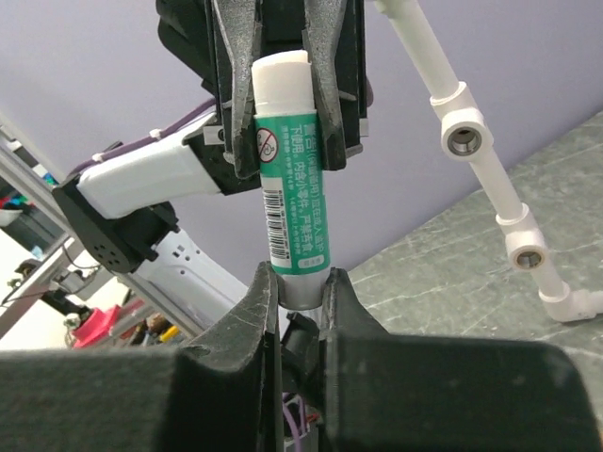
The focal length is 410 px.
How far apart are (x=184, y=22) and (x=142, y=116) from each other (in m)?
0.502

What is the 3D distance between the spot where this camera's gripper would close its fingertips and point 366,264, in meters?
0.688

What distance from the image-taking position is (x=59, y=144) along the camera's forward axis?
0.730 meters

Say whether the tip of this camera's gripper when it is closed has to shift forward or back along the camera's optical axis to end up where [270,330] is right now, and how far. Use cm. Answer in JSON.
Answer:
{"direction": "back", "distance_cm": 6.1}

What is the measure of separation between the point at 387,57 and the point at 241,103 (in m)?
0.644

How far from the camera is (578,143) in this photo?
70.1cm

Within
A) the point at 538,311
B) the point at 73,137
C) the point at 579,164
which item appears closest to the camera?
the point at 538,311

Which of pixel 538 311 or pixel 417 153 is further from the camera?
pixel 417 153

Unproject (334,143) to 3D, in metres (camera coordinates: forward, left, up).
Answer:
(0.115, -0.009, 0.023)

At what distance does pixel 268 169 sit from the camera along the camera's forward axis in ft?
0.388

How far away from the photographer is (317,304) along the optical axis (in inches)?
4.07

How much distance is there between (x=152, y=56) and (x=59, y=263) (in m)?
0.485

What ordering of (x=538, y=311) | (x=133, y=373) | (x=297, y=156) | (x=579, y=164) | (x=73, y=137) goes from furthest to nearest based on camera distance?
(x=73, y=137) > (x=579, y=164) > (x=538, y=311) > (x=297, y=156) > (x=133, y=373)

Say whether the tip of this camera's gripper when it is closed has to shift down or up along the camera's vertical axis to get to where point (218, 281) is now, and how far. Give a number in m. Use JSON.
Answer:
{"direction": "down", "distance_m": 0.051}

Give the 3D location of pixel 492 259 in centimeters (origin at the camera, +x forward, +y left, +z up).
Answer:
(62.2, -29.9, -5.2)

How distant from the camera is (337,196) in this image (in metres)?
0.791

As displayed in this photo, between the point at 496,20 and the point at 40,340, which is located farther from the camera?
the point at 40,340

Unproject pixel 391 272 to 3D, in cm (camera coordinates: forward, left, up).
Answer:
(75.2, -16.8, -8.7)

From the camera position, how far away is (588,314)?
0.448 metres

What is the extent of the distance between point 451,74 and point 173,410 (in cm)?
36.6

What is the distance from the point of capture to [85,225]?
45.8 cm

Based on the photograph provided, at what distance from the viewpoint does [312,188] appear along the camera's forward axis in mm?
119

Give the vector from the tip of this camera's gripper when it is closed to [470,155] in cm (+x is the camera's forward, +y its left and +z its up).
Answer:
(19.3, -14.2, 7.8)

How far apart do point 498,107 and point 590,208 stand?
0.262 m

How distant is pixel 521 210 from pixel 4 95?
31.14 inches

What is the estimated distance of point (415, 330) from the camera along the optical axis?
611 mm

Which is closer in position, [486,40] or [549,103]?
[486,40]
